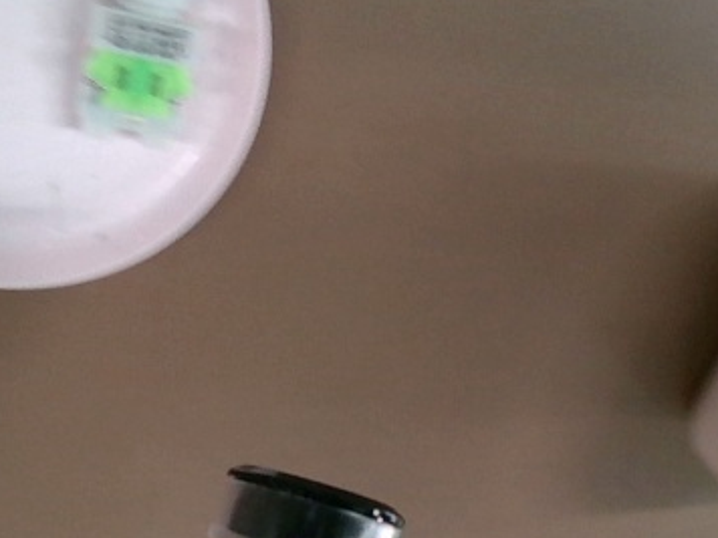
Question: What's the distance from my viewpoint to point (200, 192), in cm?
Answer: I'd estimate 32.6 centimeters.

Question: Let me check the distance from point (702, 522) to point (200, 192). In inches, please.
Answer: The distance is about 19.4 inches.

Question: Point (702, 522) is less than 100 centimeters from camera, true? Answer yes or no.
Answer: yes

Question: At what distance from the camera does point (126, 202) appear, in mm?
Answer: The camera is 322 millimeters from point (126, 202).

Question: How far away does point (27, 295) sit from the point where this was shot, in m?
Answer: Approximately 0.328 meters.

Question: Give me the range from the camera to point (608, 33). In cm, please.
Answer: 36.6 centimeters from the camera.

